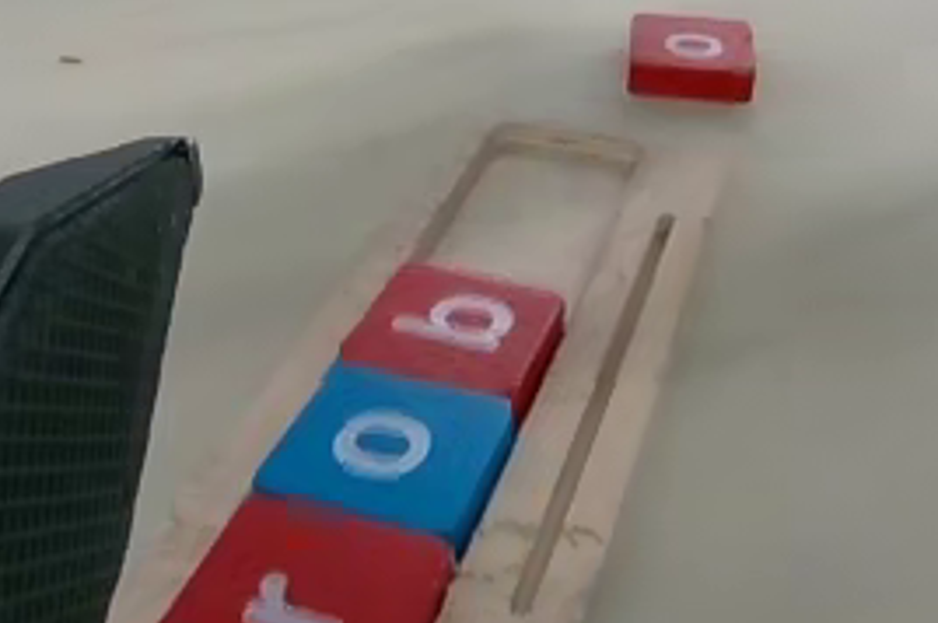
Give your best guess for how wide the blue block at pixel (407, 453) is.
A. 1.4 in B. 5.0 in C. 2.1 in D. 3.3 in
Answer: A
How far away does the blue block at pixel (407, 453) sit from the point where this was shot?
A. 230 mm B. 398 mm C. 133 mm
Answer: A
